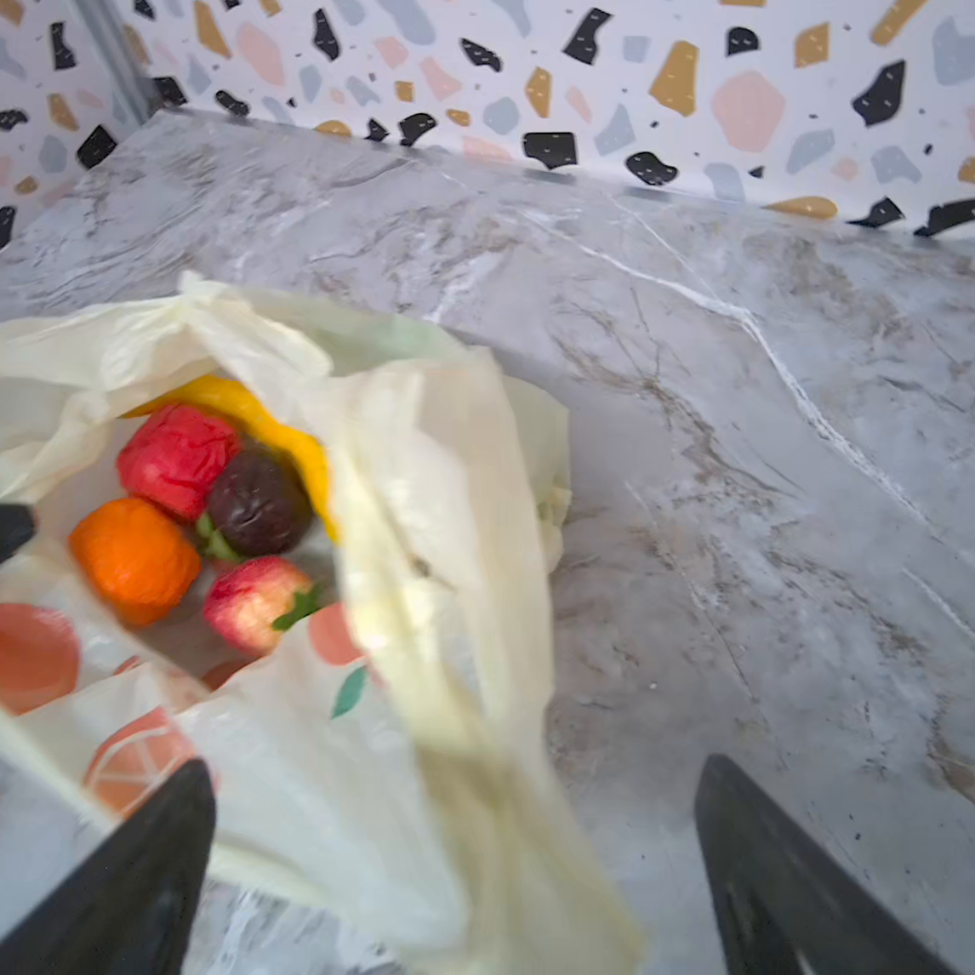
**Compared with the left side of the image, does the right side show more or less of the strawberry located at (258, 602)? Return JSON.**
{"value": "less"}

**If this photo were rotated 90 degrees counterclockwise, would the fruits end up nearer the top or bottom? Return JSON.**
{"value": "bottom"}

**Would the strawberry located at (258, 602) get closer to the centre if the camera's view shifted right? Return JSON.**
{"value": "no"}

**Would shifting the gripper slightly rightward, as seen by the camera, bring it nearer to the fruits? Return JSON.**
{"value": "no"}

